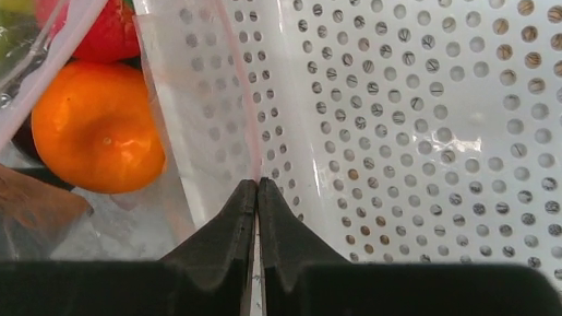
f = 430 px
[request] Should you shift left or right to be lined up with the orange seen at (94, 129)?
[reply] left
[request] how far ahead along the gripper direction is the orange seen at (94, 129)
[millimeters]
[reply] 74
